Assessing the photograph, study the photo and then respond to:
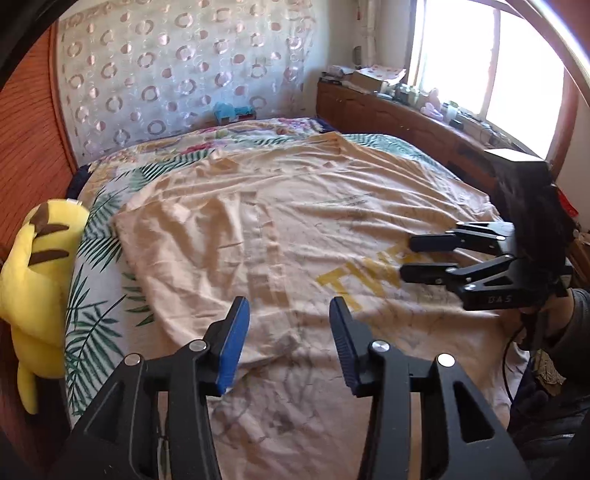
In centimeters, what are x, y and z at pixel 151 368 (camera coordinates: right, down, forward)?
(-5.0, 4.3, 6.3)

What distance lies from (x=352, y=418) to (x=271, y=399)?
5.6cm

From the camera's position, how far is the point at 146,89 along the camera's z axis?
1175 millimetres

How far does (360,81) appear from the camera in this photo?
1446mm

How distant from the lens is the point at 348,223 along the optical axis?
0.244 metres

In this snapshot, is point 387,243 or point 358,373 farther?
point 387,243

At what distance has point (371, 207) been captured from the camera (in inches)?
10.49

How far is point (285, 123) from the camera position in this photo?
123.2 centimetres

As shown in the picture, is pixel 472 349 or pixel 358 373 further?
pixel 472 349

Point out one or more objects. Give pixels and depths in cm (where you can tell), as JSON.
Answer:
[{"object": "shirt", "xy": [295, 222], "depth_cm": 24.0}, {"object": "leaf-print sheet", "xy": [92, 332]}, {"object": "yellow plush toy", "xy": [41, 281]}, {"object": "cluttered wooden ledge", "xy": [406, 111], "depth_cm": 119.9}]

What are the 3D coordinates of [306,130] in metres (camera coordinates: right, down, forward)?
(0.098, -0.676, 1.187)

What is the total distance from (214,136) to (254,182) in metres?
0.979

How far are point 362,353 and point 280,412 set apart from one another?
0.090 metres

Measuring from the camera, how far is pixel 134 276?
17.9 centimetres

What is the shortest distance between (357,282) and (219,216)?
15.3cm

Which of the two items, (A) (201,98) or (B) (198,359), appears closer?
(B) (198,359)

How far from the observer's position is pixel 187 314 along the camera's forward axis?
0.155m

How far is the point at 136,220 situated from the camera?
216 millimetres
